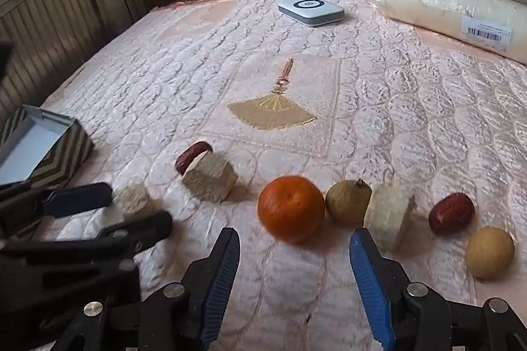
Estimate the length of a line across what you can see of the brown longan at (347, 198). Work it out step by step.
Physical size ≈ 2.4 cm
Edge pixels: (340, 225), (352, 180)
Size in the image = sqrt((352 - 340)^2 + (225 - 180)^2) = 47 px
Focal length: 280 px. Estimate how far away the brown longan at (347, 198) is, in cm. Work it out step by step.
Depth = focal length * physical size / size in the image = 280 * 2.4 / 47 = 14.3 cm
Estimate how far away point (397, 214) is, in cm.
12.1
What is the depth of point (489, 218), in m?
0.136
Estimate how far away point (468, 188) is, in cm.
15.2
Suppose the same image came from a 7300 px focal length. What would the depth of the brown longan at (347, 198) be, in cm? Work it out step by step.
Depth = focal length * physical size / size in the image = 7300 * 2.4 / 47 = 372.8 cm
